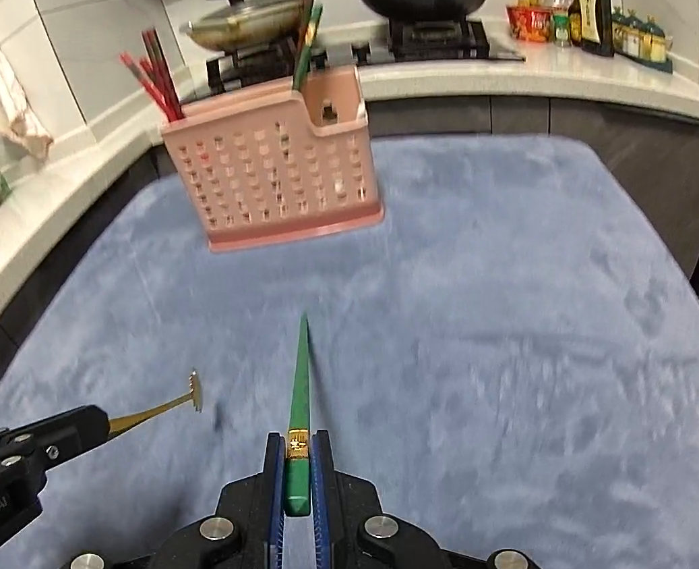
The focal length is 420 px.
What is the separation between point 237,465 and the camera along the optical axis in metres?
0.240

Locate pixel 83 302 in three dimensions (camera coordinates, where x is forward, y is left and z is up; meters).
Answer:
(0.410, 0.302, -0.012)

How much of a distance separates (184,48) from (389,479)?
1.412m

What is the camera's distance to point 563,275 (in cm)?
32.3

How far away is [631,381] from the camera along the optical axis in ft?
0.780

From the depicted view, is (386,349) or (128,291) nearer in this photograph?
(386,349)

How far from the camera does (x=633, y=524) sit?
0.167 metres

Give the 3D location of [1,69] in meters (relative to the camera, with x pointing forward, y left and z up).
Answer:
(0.591, 0.733, 0.523)

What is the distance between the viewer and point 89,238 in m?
0.595

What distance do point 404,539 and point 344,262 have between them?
1.033ft

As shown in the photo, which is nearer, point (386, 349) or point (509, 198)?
point (386, 349)

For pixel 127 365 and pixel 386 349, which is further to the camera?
pixel 127 365

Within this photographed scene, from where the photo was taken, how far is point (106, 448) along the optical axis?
0.259 metres

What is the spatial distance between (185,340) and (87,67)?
82.8 cm

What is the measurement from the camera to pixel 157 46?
0.337m

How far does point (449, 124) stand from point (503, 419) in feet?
2.101

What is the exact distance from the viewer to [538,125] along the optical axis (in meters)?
0.716

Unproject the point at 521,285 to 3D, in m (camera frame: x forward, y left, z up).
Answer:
(0.321, -0.140, 0.002)

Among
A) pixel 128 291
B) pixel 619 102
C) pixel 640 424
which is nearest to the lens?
pixel 640 424

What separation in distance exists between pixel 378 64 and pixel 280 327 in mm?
668

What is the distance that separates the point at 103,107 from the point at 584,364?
103.3 cm

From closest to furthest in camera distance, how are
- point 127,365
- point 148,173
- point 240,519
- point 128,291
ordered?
point 240,519
point 127,365
point 128,291
point 148,173

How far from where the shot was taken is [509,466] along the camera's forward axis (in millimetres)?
213
